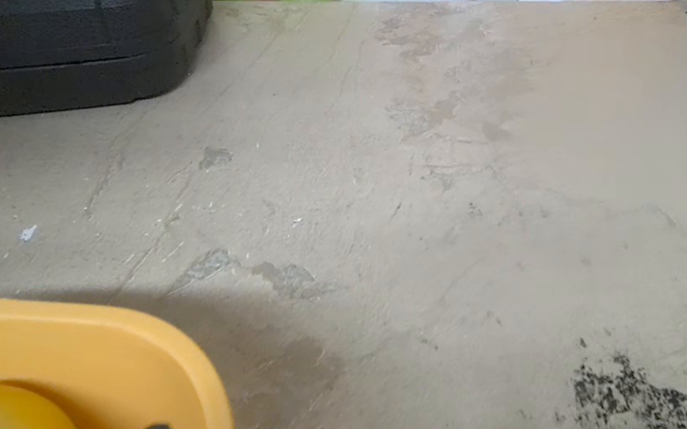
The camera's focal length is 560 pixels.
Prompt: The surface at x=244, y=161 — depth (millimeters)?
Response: Close to 314 millimeters.

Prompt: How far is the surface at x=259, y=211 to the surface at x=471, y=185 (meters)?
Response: Around 0.106 meters, point to point.

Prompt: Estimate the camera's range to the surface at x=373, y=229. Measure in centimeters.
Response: 27.3 centimeters.

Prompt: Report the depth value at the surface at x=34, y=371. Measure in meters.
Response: Around 0.186 meters.

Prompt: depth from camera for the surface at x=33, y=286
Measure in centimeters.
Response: Close to 27.0 centimeters.

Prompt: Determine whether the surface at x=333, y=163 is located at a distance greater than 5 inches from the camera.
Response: Yes.

